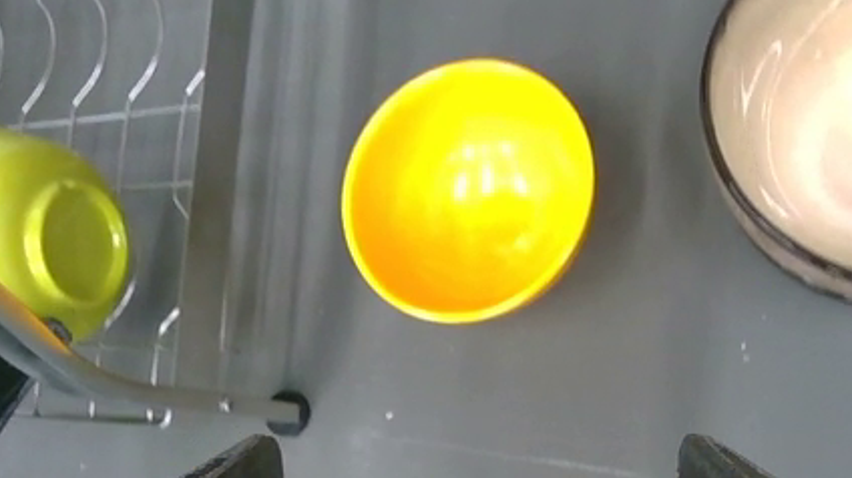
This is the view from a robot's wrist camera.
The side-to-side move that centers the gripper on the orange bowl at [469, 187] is 0.9 cm to the left.
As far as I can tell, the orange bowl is 36.1 cm from the camera.
